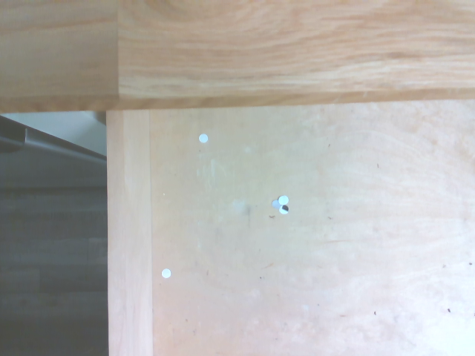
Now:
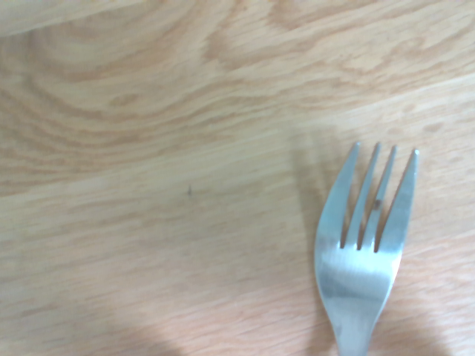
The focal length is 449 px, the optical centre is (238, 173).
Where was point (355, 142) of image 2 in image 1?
out of view
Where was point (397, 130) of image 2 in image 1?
out of view
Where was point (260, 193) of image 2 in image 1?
out of view
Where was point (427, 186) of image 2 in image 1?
out of view
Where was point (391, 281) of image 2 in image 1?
out of view
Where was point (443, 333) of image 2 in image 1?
out of view
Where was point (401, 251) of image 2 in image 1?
out of view
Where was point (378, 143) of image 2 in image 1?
out of view
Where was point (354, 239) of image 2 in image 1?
out of view
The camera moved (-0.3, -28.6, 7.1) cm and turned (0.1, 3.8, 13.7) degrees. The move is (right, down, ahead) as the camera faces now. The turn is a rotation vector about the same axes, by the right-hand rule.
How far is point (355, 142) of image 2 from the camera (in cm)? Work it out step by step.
Match in image 1: out of view, so can't triangulate
Depth by eye ≈ 14.8 cm
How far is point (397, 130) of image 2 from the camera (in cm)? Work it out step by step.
Match in image 1: out of view, so can't triangulate
Depth by eye ≈ 14.9 cm
